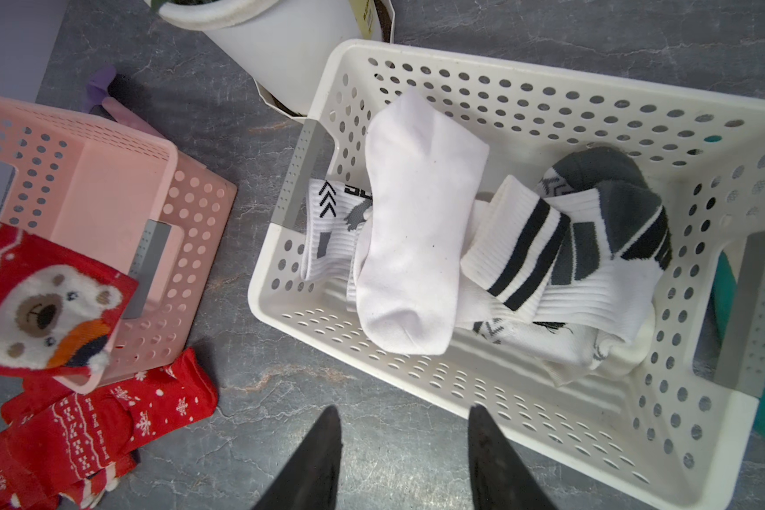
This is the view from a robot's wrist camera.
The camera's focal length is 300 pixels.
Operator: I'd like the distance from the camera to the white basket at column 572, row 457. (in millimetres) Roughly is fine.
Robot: 158 millimeters
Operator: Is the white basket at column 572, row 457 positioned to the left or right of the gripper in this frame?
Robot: Right
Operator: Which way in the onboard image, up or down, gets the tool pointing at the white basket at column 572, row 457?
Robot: Down
